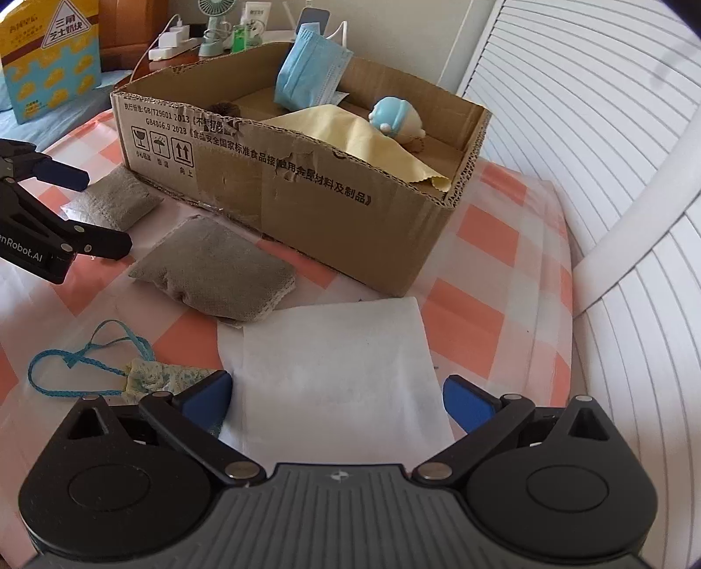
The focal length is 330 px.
[request] Give the 3D distance separating the blue face mask @ (311,75) and point (204,266).
[A] 5cm [B] 22cm [C] 11cm
[reply] [B]
[request] At what distance from the camera does the blue face mask @ (311,75) appear?
[A] 26cm [B] 17cm
[reply] [A]
[request] Looking at this photo, is the white cloth @ (338,363) or the blue plush toy @ (394,118) farther from where the picture was taken?
[A] the blue plush toy [B] the white cloth
[reply] [A]
[request] Is point (439,457) at less than 4.8cm from the camera?
[A] Yes [B] No
[reply] [B]
